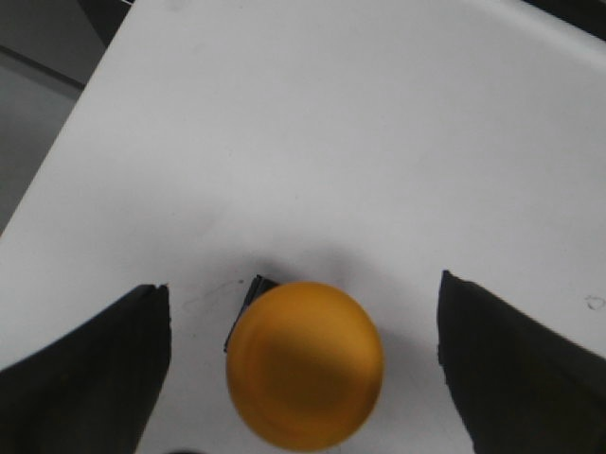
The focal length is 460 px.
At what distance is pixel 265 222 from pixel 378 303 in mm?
57

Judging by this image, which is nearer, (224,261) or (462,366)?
(462,366)

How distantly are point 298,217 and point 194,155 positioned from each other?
0.165 ft

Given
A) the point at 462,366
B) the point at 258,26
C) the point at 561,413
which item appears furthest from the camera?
the point at 258,26

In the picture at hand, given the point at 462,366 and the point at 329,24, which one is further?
the point at 329,24

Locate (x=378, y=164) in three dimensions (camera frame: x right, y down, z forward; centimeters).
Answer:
(3.2, -1.8, 20.1)

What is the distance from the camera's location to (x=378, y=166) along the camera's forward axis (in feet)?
0.660

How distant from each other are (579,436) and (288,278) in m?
0.128

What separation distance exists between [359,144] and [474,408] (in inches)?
4.86

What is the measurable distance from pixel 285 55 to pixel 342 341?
5.37 inches

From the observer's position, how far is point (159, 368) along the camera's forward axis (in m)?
0.110

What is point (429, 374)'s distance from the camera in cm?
19.0

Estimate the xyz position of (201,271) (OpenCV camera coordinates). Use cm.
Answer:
(-4.1, 2.6, 18.6)

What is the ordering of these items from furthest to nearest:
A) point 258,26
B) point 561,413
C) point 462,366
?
point 258,26 > point 462,366 > point 561,413

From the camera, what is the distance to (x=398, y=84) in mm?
209

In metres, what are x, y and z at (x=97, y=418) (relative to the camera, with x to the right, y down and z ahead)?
(-0.036, 0.037, 0.082)

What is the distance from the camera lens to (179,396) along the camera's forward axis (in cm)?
17.8

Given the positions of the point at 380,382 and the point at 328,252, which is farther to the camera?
the point at 328,252

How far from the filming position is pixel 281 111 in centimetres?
20.1

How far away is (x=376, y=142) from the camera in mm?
203

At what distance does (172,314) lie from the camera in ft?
0.597

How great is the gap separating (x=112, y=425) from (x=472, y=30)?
212 millimetres

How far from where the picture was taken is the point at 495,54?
217 mm
